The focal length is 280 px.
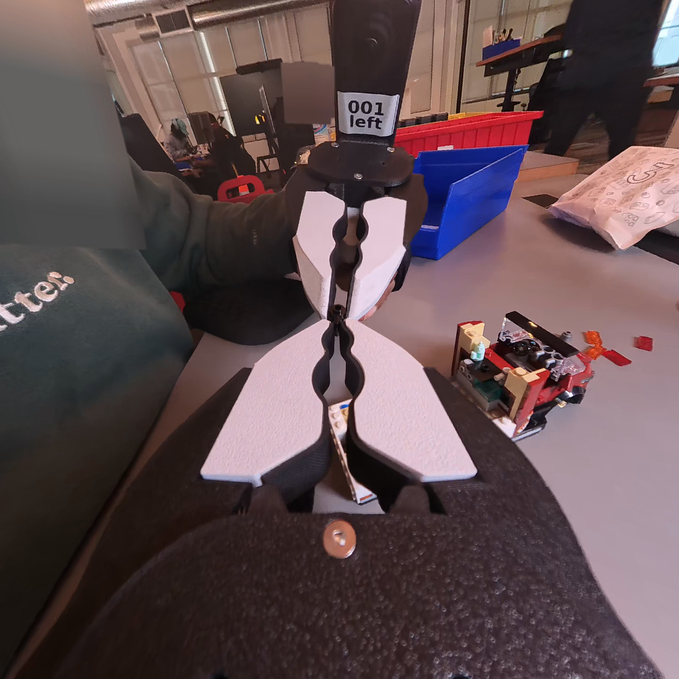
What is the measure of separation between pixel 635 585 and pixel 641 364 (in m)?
0.168

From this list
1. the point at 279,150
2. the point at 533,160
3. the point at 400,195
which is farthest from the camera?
the point at 279,150

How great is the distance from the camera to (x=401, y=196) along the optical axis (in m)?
0.184

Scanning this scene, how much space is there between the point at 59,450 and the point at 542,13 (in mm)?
7297

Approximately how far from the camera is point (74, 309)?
7.72 inches

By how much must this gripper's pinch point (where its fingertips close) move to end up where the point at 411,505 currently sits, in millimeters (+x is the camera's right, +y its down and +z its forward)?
(15, 42, -87)

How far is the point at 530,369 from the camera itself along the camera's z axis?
19.5cm

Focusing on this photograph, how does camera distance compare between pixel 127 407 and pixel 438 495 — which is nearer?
pixel 438 495

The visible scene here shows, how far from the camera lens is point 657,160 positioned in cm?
38.0

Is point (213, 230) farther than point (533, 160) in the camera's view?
No

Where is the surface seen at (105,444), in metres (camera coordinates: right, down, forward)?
(-0.165, 0.074, 0.201)

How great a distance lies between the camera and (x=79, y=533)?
0.174 meters

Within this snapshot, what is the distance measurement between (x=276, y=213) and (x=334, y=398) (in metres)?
0.232

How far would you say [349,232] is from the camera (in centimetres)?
20.5

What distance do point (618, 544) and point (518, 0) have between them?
23.825 ft

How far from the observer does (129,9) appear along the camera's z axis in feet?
14.361

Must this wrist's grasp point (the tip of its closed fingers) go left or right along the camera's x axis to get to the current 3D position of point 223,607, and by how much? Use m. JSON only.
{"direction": "left", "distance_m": 0.017}

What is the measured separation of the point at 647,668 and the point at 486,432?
0.133 feet

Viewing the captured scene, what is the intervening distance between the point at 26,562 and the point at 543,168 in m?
0.977

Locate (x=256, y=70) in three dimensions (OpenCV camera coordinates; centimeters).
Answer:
(-125.4, -406.2, 430.8)

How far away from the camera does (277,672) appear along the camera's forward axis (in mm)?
37

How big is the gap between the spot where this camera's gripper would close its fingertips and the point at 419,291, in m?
0.242

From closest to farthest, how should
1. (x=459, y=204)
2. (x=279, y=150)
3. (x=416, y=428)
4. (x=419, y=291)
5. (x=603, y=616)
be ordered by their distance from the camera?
1. (x=603, y=616)
2. (x=416, y=428)
3. (x=419, y=291)
4. (x=459, y=204)
5. (x=279, y=150)

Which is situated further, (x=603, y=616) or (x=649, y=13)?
(x=649, y=13)

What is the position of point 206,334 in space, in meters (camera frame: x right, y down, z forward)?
(-0.163, -0.006, 0.350)

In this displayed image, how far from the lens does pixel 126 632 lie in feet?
0.130

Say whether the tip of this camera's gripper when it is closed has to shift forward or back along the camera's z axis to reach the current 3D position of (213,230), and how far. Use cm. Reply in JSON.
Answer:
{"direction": "forward", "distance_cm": 22.2}
